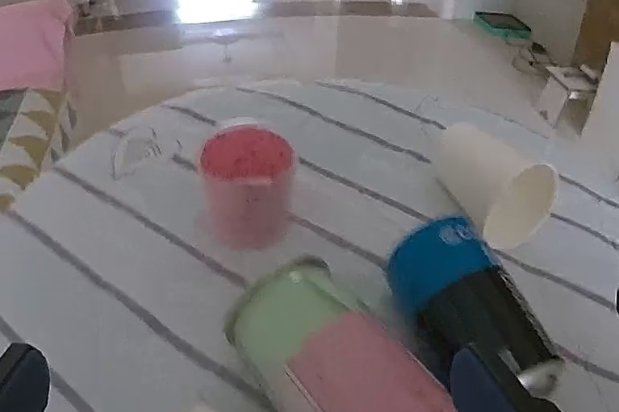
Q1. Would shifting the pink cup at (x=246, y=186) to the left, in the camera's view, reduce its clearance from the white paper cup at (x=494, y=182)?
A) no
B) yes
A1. A)

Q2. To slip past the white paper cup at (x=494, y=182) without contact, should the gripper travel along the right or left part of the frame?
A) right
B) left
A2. B)

